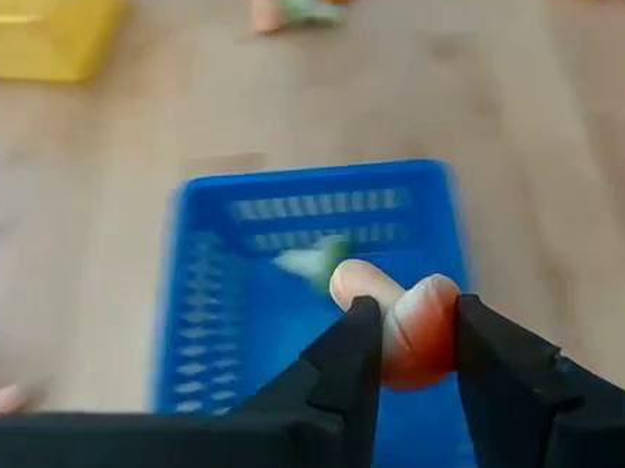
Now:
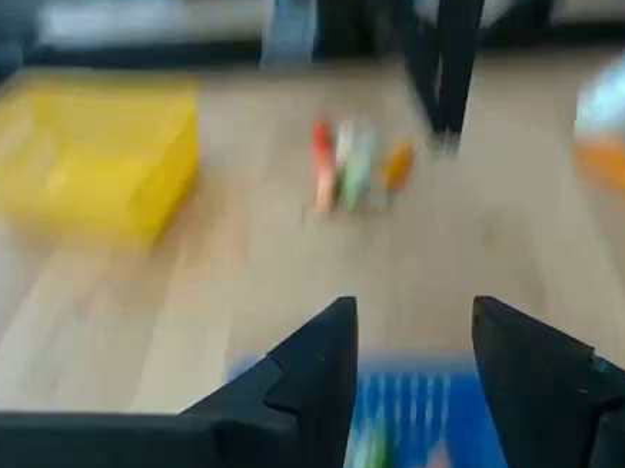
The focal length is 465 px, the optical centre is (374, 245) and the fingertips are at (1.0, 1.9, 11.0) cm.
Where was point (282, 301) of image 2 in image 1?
[230, 127]
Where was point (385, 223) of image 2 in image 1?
[333, 41]
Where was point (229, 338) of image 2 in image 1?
[179, 174]
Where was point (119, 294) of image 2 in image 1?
[59, 131]
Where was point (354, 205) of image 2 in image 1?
[298, 21]
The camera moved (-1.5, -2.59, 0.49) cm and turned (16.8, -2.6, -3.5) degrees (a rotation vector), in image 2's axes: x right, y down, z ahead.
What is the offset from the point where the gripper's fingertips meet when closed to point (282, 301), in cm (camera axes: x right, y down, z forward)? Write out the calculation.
In image 1: (230, 127)
Lens distortion: small
Without the rotation = (230, 127) rotated by (-16.8, 2.6, 3.5) degrees = (260, 259)
Shift in y = 259 - 301 = -42 px
Pixels from centre = 259 - 245 = 14 px
Depth = (focal length × move down - pixels from centre × move ahead) / shift = (465 × (-2.59) - 14 × 0.49) / (-42) = (-1204.35 - 6.86) / (-42) = -1211.21 / (-42) = 28.8 cm
Right of the camera = (x - centre x) × depth / focal length = (282 - 374) × 28.8 / 465 = -5.7 cm
Down from the camera = (y - centre y) × depth / focal length = (301 - 245) × 28.8 / 465 = 3.5 cm
From the fingertips = (right, down, depth) - fingertips = (-5.7, 3.5, 28.8) - (1.0, 1.9, 11.0) = (-6.7, 1.6, 17.8) cm
If I closed now, would that point be between the fingertips? no
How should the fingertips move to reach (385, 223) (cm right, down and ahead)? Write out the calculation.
In image 1: (333, 41)
Lens distortion: small
Without the rotation = (333, 41) rotated by (-16.8, 2.6, 3.5) degrees = (364, 188)
Shift in y = 188 - 223 = -35 px
Pixels from centre = 188 - 245 = -57 px
Depth = (focal length × move down - pixels from centre × move ahead) / shift = (465 × (-2.59) - (-57) × 0.49) / (-35) = (-1204.35 - (-27.93)) / (-35) = -1176.42 / (-35) = 33.6 cm
Right of the camera = (x - centre x) × depth / focal length = (385 - 374) × 33.6 / 465 = 0.8 cm
Down from the camera = (y - centre y) × depth / focal length = (223 - 245) × 33.6 / 465 = -1.6 cm
From the fingertips = (right, down, depth) - fingertips = (0.8, -1.6, 33.6) - (1.0, 1.9, 11.0) = (-0.2, -3.5, 22.6) cm
If I closed now, would that point be between the fingertips? no
